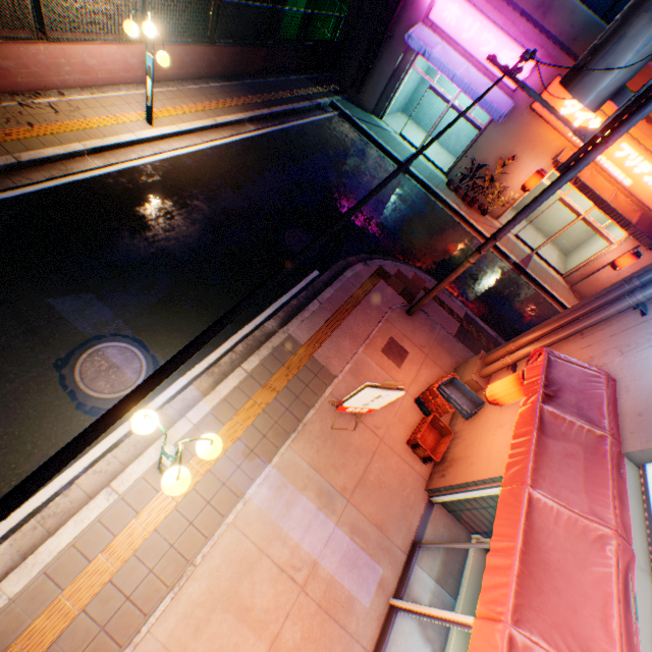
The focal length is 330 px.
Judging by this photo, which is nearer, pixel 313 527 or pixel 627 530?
pixel 627 530

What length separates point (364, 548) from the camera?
5789mm

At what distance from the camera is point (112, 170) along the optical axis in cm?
790

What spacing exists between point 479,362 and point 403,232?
19.7 feet

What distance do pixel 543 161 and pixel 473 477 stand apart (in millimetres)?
14009

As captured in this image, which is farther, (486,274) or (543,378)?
(486,274)

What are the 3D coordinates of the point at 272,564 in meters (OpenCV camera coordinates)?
(-0.84, 3.73, 5.09)

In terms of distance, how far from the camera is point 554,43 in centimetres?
1154

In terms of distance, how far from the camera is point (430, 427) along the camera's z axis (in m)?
7.77

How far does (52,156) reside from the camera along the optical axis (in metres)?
7.14

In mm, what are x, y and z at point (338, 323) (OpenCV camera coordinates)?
(321, -64, 8227)

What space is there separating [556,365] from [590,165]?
12.9 meters

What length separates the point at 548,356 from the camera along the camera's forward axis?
5.13 m

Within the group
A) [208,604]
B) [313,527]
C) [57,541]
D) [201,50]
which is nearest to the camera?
[57,541]

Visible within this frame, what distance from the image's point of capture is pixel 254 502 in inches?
213

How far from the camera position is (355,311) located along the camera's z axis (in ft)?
28.5

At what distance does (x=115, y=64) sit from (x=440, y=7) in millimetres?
12054

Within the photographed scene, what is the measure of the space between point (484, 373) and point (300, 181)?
825 cm

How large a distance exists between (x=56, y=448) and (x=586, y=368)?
8.08 meters

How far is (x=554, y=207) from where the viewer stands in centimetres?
1691

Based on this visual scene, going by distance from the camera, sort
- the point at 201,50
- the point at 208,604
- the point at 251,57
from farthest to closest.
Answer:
the point at 251,57, the point at 201,50, the point at 208,604

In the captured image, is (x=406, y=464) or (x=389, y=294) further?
(x=389, y=294)

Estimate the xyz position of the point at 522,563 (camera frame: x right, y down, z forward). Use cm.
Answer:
(184, 223, 305)
